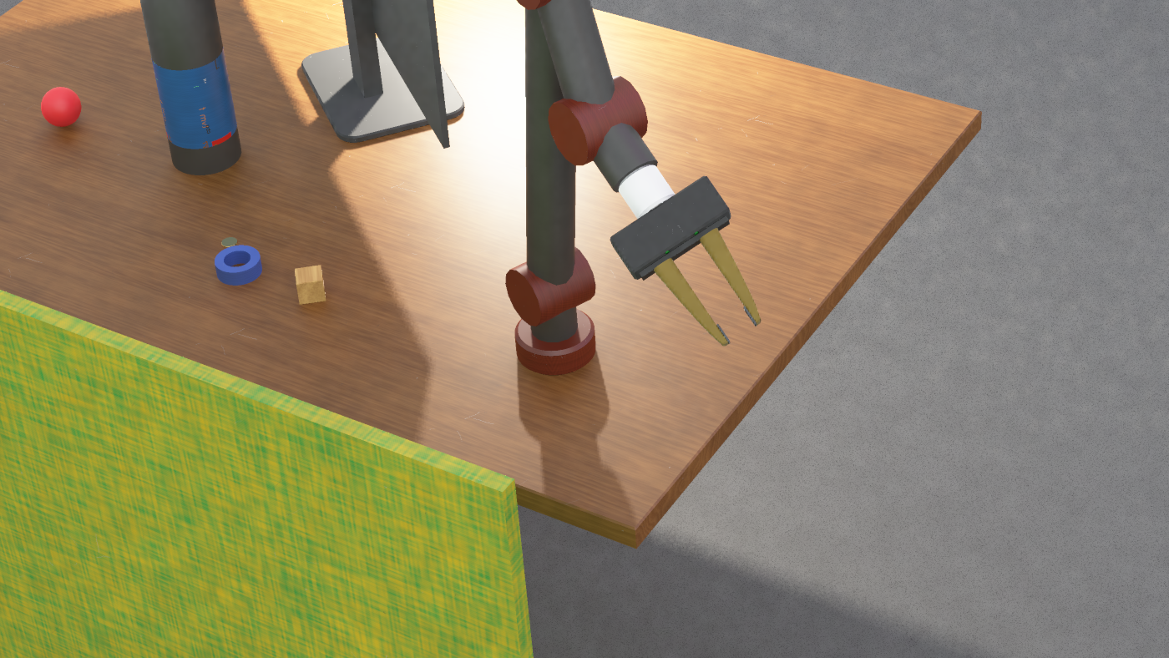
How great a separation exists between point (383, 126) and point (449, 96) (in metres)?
0.102

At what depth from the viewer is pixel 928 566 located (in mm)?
3529

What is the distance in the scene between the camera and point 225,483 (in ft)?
8.015

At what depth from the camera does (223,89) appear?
9.904ft

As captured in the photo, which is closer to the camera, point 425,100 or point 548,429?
point 548,429

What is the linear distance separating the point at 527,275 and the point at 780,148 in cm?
52.0

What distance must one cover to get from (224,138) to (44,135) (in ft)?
0.891

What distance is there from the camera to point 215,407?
2377 mm

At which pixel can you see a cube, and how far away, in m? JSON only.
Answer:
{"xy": [310, 285], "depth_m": 2.832}

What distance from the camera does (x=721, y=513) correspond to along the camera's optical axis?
364.4 cm

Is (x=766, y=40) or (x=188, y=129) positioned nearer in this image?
(x=188, y=129)

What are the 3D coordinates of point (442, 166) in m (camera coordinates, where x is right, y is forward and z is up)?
(-0.176, 3.051, 0.202)

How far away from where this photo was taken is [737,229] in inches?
114.60

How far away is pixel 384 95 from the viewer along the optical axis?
3.168 meters

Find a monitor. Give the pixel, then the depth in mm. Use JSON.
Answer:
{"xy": [372, 80], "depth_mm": 3155}

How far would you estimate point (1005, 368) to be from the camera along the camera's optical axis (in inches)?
152.13

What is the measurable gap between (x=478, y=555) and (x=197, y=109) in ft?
3.098

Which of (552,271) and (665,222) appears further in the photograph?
(552,271)

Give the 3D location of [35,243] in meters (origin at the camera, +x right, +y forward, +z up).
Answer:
(-0.666, 2.975, 0.104)
